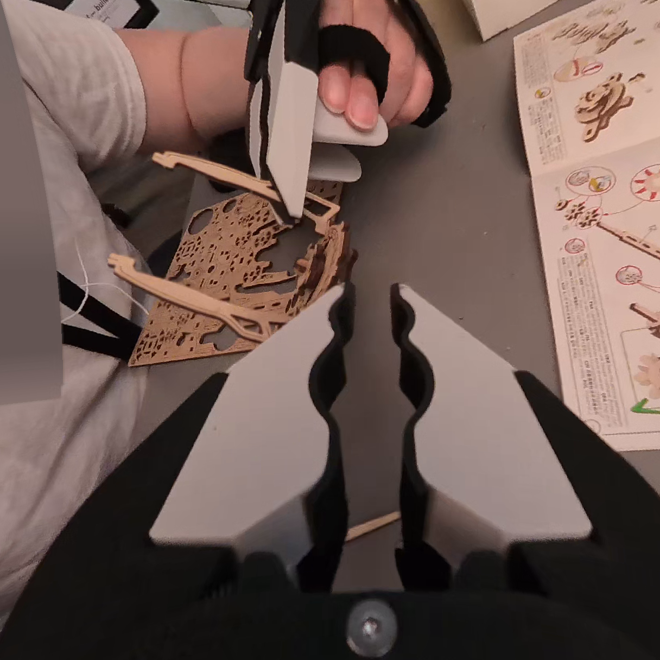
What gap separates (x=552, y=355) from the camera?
0.182m

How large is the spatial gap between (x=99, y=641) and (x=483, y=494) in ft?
0.178

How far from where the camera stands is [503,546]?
2.40 inches

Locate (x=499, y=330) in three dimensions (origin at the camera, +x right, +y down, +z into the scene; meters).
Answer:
(0.082, 0.000, 0.202)

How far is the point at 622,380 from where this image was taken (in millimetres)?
160

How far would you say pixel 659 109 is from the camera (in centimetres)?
19.7

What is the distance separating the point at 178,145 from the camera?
47.4 centimetres

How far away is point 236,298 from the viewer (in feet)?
1.091

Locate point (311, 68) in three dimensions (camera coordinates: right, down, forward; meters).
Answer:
(-0.007, -0.113, 0.190)

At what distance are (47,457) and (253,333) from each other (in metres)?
0.221

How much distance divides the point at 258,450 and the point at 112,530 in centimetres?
2.3

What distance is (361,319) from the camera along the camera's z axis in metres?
0.255

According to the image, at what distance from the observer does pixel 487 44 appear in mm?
317

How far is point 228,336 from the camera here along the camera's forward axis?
319 millimetres

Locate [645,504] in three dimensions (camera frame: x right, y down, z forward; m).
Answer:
(0.049, 0.027, 0.063)
